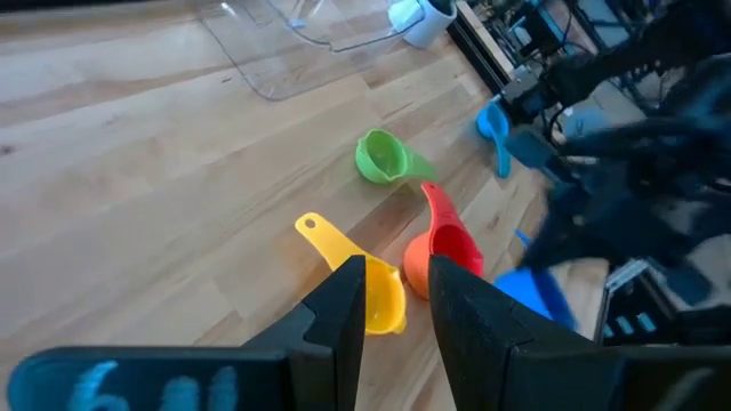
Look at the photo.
Tell me the distance from the camera to the green cup @ (386, 161). 47.4 cm
What distance separates the yellow cup @ (328, 240) from the camera? 35.0 cm
quick check: the yellow cup @ (328, 240) left or right of the tool tip Left
